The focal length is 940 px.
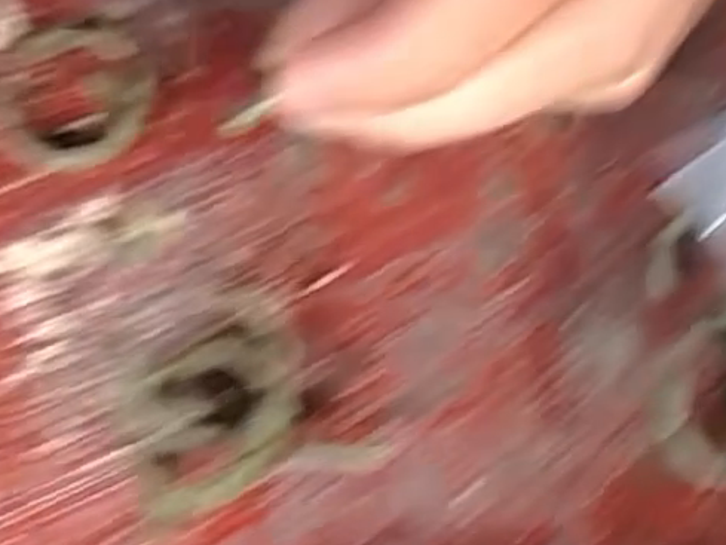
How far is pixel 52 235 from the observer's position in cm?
14.7

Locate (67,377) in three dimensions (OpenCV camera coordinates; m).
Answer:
(-0.044, 0.016, 0.140)

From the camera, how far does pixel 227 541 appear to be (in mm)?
131

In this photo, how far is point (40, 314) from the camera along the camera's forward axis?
5.63 inches

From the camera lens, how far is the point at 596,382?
5.35 inches

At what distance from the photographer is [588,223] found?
0.473ft

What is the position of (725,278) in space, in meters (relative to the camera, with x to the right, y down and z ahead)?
(0.051, 0.001, 0.131)

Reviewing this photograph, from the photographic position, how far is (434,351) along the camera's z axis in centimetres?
13.9

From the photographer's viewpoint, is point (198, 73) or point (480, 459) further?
point (198, 73)

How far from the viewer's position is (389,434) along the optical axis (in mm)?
134

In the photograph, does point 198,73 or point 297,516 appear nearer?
point 297,516

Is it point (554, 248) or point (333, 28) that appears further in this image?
point (554, 248)

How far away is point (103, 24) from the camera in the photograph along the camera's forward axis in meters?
0.158

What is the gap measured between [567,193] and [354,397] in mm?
46

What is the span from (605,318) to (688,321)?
0.012 m

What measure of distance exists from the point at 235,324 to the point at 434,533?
42 mm

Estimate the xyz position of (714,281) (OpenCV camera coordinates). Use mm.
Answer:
(50, 1, 132)

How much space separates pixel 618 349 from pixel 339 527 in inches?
1.89

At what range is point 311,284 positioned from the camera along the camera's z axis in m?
0.143

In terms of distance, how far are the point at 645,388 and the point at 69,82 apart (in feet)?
0.334

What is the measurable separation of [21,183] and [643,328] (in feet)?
0.325
